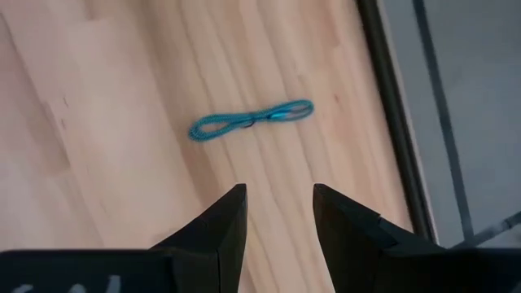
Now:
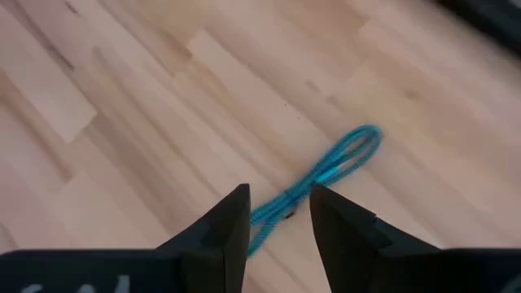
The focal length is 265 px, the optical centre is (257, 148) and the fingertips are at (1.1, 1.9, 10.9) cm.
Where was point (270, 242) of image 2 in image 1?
[226, 137]
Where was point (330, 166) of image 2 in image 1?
[280, 111]
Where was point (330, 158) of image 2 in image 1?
[283, 107]
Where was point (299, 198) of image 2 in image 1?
[258, 119]
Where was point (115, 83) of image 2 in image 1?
out of view
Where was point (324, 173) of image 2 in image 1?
[276, 113]
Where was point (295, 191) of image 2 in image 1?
[256, 115]
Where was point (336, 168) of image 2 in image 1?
[283, 113]
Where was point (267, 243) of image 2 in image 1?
[224, 137]
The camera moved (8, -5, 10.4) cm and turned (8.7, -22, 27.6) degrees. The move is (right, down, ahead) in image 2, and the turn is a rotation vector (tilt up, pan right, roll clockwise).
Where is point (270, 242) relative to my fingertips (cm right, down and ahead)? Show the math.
In image 1: (226, 137)
Lens distortion: small
Corrected for the turn = (226, 137) rotated by (-8.7, 22, -27.6) degrees = (334, 168)
Parallax in y = 168 - 242 = -74 px
Pixels from centre = 168 - 148 = 20 px
Depth = (focal length * move down - pixels from centre * move ahead) / parallax = (265 * (-5) - 20 * 10.4) / (-74) = (-1325 - 208) / (-74) = -1533 / (-74) = 20.7 cm
Right of the camera = (x - centre x) * depth / focal length = (270 - 257) * 20.7 / 265 = 1.0 cm
Down from the camera = (y - centre y) * depth / focal length = (242 - 148) * 20.7 / 265 = 7.3 cm
Offset = (right, down, depth) - fingertips = (1.0, 7.3, 20.7) - (1.1, 1.9, 10.9) = (-0.1, 5.4, 9.8) cm
Would closing now pinch that exact spot? no
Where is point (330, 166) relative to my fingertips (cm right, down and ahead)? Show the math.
In image 1: (280, 111)
Lens distortion: small
Corrected for the turn = (280, 111) rotated by (-8.7, 22, -27.6) degrees = (374, 116)
Parallax in y = 116 - 166 = -50 px
Pixels from centre = 116 - 148 = -32 px
Depth = (focal length * move down - pixels from centre * move ahead) / parallax = (265 * (-5) - (-32) * 10.4) / (-50) = (-1325 - (-332.8)) / (-50) = -992.2 / (-50) = 19.8 cm
Right of the camera = (x - centre x) * depth / focal length = (330 - 257) * 19.8 / 265 = 5.5 cm
Down from the camera = (y - centre y) * depth / focal length = (166 - 148) * 19.8 / 265 = 1.3 cm
Offset = (right, down, depth) - fingertips = (5.5, 1.3, 19.8) - (1.1, 1.9, 10.9) = (4.4, -0.6, 8.9) cm
Would closing now pinch that exact spot? no
